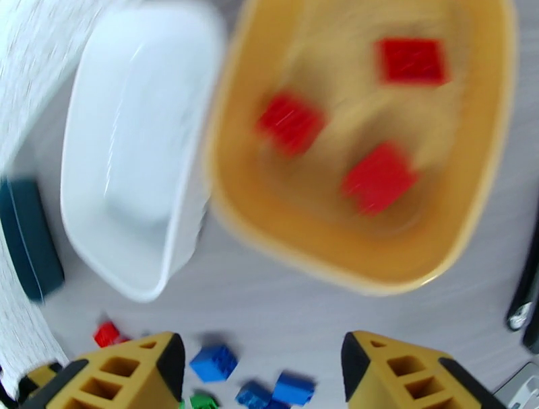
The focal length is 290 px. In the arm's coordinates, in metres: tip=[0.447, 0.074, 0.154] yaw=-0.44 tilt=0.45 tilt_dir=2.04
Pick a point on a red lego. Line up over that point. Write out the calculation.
Red lego: at (292, 122)
Spot straight below the gripper: (317, 269)
Error right in the picture: about -0.022 m
Error up in the picture: about 0.082 m
Picture right, in the arm's axes = (cos(yaw), sin(yaw)) = (cos(-0.44), sin(-0.44)) = (0.905, -0.426)
Picture up, in the arm's axes = (-sin(yaw), cos(yaw)) = (0.426, 0.905)
Move = error right * picture right + error up * picture up = -0.022 * (0.905, -0.426) + 0.082 * (0.426, 0.905) = (0.015, 0.084) m
Target = tip + move = (0.447, 0.074) + (0.015, 0.084) = (0.462, 0.158) m
Length of the move = sqrt(0.015^2 + 0.084^2) = 0.085 m
Lined up before the move (within 0.02 m)? 0.085 >= 0.02, so no
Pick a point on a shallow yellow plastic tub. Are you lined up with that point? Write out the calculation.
Shallow yellow plastic tub: at (311, 48)
Spot straight below the gripper: (317, 269)
Error right in the picture: about -0.016 m
Error up in the picture: about 0.145 m
Picture right, in the arm's axes = (cos(yaw), sin(yaw)) = (cos(-0.44), sin(-0.44)) = (0.905, -0.426)
Picture up, in the arm's axes = (-sin(yaw), cos(yaw)) = (0.426, 0.905)
Move = error right * picture right + error up * picture up = -0.016 * (0.905, -0.426) + 0.145 * (0.426, 0.905) = (0.047, 0.138) m
Target = tip + move = (0.447, 0.074) + (0.047, 0.138) = (0.494, 0.212) m
Length of the move = sqrt(0.047^2 + 0.138^2) = 0.146 m
Lined up (within 0.02 m)? 0.146 >= 0.02, so no
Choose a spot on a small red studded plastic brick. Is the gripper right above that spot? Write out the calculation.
Small red studded plastic brick: at (383, 176)
Spot straight below the gripper: (317, 269)
Error right in the picture: about 0.034 m
Error up in the picture: about 0.050 m
Picture right, in the arm's axes = (cos(yaw), sin(yaw)) = (cos(-0.44), sin(-0.44)) = (0.905, -0.426)
Picture up, in the arm's axes = (-sin(yaw), cos(yaw)) = (0.426, 0.905)
Move = error right * picture right + error up * picture up = 0.034 * (0.905, -0.426) + 0.050 * (0.426, 0.905) = (0.052, 0.031) m
Target = tip + move = (0.447, 0.074) + (0.052, 0.031) = (0.499, 0.105) m
Length of the move = sqrt(0.052^2 + 0.031^2) = 0.061 m
Lined up (within 0.02 m)? 0.061 >= 0.02, so no
